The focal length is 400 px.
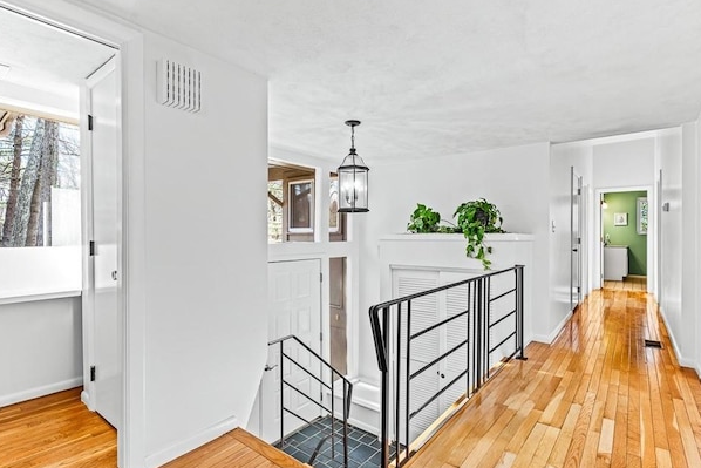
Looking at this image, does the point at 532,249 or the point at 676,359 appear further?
the point at 532,249

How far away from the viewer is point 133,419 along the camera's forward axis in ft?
6.50

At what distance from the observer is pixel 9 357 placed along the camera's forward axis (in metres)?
2.76

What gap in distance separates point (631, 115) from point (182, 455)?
4.12 m

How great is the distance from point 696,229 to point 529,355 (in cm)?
177

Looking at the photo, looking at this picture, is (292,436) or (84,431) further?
(292,436)

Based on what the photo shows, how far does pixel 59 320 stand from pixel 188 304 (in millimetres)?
1477

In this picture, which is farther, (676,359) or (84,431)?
(676,359)

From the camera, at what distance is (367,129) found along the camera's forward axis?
391cm

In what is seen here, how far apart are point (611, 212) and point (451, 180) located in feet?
21.3

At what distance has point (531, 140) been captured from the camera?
4.29 metres

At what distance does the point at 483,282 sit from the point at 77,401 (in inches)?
122

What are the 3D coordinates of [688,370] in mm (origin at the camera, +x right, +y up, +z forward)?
(2909, -1170, 3369)

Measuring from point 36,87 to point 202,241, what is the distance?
1.83m

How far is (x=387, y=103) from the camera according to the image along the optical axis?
10.2ft

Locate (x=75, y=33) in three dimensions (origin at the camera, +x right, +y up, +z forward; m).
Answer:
(-1.28, 0.93, 1.89)

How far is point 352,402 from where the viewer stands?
5.47 meters

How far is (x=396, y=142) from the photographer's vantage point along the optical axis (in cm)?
444

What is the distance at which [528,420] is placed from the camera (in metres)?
2.50

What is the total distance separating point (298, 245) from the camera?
16.5ft

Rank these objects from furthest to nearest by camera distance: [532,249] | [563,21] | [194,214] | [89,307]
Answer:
[532,249], [89,307], [194,214], [563,21]

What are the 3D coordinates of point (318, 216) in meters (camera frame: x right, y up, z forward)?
(-0.43, 0.24, 5.40)

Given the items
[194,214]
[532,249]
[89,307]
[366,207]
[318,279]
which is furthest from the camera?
[318,279]
